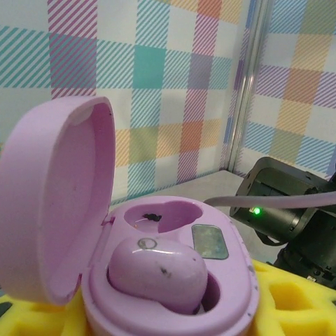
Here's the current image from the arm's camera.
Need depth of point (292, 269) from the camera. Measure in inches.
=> 10.7 in
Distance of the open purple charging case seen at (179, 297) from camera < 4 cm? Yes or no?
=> no
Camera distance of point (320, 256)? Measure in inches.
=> 10.1 in
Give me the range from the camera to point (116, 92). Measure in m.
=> 0.570 m
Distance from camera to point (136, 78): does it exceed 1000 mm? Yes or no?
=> no
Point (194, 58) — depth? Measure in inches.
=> 27.3 in
